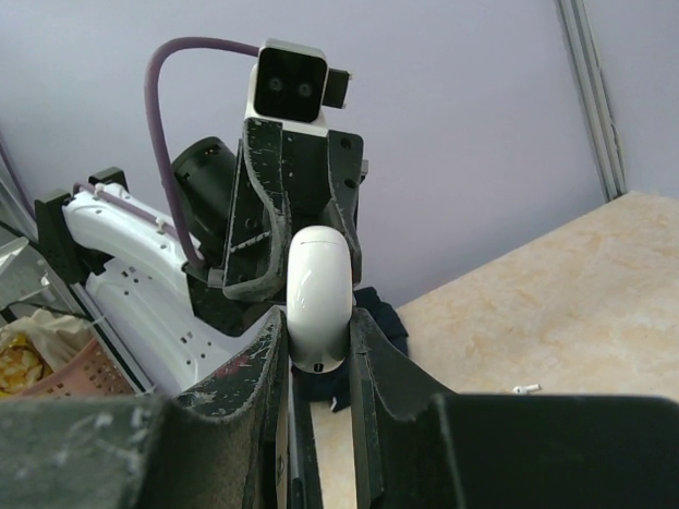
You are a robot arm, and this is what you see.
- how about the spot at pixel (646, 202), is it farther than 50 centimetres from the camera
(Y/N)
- Y
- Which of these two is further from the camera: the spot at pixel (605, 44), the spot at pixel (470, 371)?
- the spot at pixel (605, 44)
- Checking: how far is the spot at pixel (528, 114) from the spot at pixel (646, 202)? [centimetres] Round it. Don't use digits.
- twenty-six centimetres
